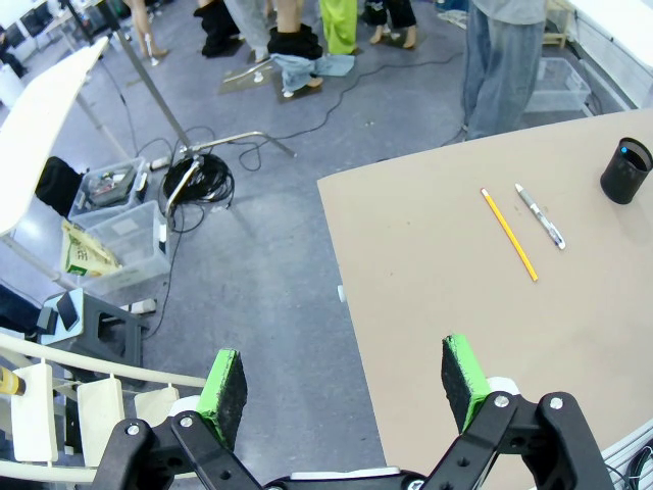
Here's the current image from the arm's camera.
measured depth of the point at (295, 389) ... 137 cm
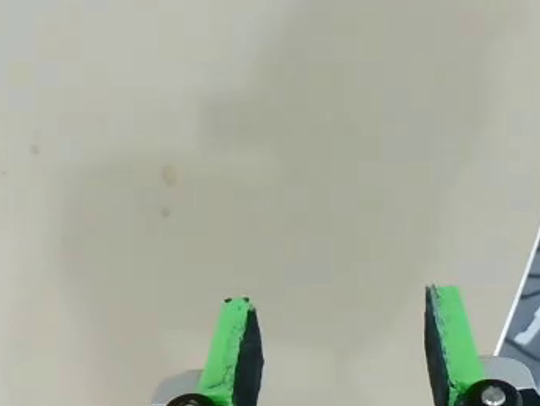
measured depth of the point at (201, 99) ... 29 cm
